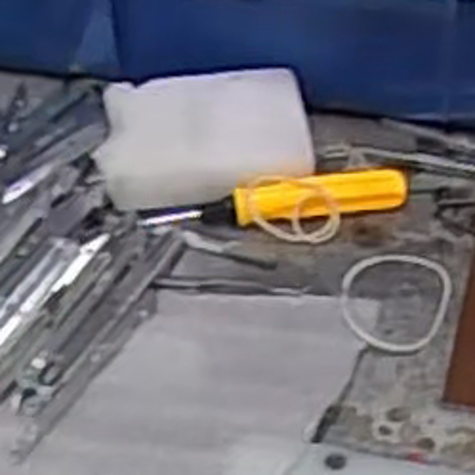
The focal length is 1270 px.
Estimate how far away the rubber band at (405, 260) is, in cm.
48.2
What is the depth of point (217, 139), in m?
0.52
